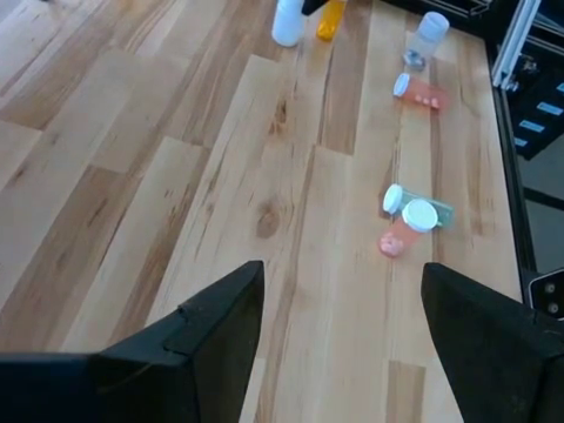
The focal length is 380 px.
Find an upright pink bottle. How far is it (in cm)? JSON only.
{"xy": [417, 216], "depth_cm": 29.6}
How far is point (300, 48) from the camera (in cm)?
44.6
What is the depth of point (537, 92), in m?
0.62
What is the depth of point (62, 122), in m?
0.32
